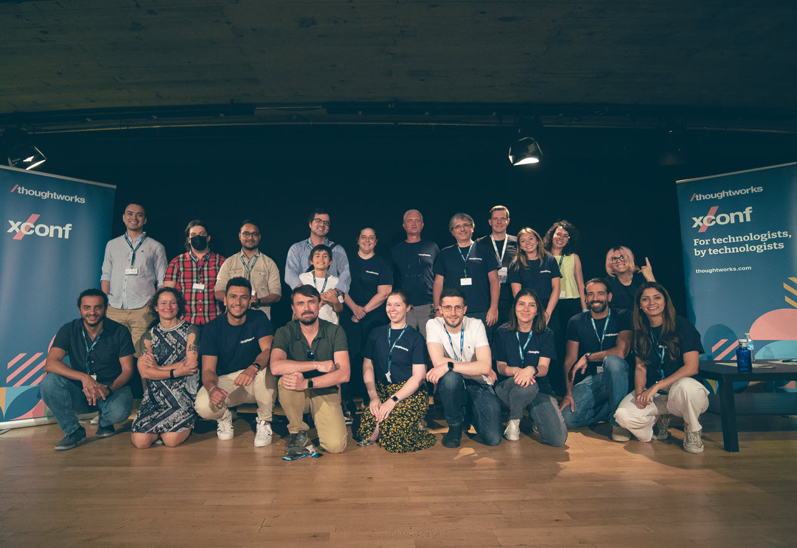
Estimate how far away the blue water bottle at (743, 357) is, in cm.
285.4
